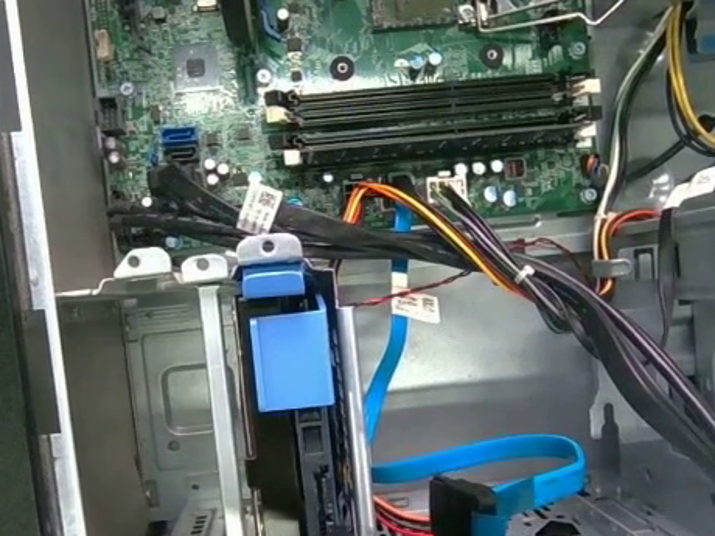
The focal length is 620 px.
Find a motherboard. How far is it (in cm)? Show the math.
Position in the image: (305, 72)
Edge pixels: (97, 83), (594, 83)
Size in pixels = 594 − 97 = 497 px
Physical size ≈ 23.9 cm
Depth = focal length × physical size ÷ size in pixels = 620 × 23.9 ÷ 497 = 29.8 cm
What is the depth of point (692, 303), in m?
0.250
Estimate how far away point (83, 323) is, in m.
0.248
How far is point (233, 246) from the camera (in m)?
0.252
